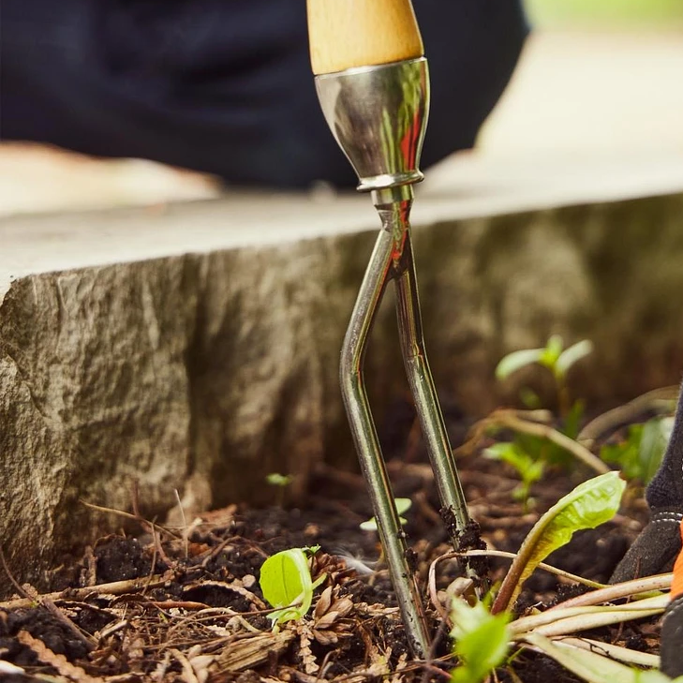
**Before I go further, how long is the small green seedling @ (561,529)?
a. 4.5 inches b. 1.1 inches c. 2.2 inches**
c

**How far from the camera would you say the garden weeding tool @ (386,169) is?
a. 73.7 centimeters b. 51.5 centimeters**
b

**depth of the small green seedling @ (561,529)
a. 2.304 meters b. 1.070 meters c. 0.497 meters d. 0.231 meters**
c

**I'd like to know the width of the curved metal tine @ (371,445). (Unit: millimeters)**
7 millimeters.

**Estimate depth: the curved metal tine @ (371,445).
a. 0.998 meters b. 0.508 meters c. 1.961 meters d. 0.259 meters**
b

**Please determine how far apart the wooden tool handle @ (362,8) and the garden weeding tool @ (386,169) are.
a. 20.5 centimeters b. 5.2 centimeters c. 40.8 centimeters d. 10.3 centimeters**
b

